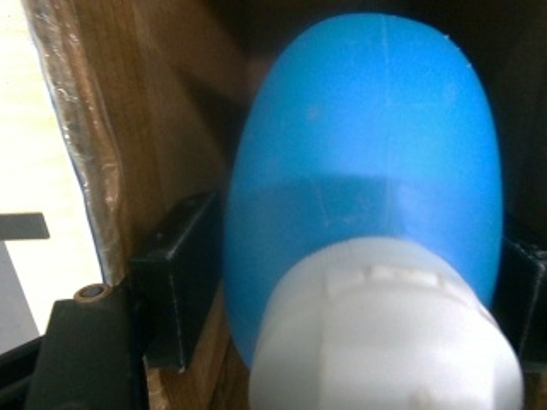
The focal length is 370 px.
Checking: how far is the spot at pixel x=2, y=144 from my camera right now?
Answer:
The depth at the spot at pixel x=2, y=144 is 27.1 cm.
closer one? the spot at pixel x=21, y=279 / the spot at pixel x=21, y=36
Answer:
Looking at the spot at pixel x=21, y=279 and the spot at pixel x=21, y=36, what sits nearer the lens is the spot at pixel x=21, y=36.
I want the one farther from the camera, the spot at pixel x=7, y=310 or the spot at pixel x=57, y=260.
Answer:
Seen from the camera, of the spot at pixel x=7, y=310 and the spot at pixel x=57, y=260 the further one is the spot at pixel x=7, y=310.
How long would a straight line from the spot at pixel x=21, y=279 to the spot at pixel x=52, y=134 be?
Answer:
The Euclidean distance from the spot at pixel x=21, y=279 to the spot at pixel x=52, y=134 measures 13.3 cm.
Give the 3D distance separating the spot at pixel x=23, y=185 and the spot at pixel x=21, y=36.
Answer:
Taking depth into account, the spot at pixel x=23, y=185 and the spot at pixel x=21, y=36 are 10.3 cm apart.
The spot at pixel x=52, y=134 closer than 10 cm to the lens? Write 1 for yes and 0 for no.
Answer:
0
